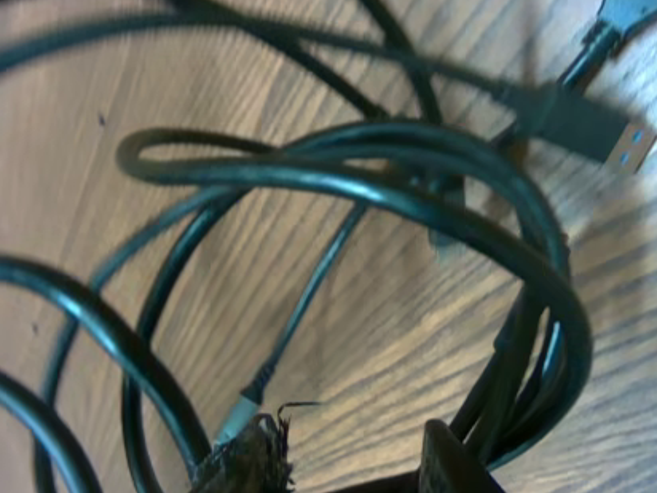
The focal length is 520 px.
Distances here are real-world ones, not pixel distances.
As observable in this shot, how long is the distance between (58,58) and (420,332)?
31.6cm

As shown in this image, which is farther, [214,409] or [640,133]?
[214,409]

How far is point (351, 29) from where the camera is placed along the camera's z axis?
19.2 cm

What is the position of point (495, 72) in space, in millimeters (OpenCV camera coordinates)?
(52, -54, 158)

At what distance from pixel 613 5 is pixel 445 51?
52mm

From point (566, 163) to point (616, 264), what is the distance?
3.2 cm

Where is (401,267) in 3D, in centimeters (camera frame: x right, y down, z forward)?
(2.8, 0.8, 19.6)

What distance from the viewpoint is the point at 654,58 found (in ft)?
0.422

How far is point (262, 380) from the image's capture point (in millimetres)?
267

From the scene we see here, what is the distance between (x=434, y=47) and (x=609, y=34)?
0.055 m

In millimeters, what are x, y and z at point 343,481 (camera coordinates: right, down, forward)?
(8, 111, 242)

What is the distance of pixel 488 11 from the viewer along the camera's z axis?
6.13 inches

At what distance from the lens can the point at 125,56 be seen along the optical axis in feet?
0.989

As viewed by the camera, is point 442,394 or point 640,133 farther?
point 442,394

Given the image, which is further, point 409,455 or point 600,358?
point 409,455

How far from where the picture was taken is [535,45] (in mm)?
148

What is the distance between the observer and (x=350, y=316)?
0.219 m

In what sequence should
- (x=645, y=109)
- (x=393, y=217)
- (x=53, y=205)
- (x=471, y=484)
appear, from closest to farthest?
(x=471, y=484) → (x=645, y=109) → (x=393, y=217) → (x=53, y=205)

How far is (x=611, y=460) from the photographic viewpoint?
15.5 cm

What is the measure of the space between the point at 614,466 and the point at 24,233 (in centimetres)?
48.3

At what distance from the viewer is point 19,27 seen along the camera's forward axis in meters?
0.391

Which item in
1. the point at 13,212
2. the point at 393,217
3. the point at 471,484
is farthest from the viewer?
the point at 13,212
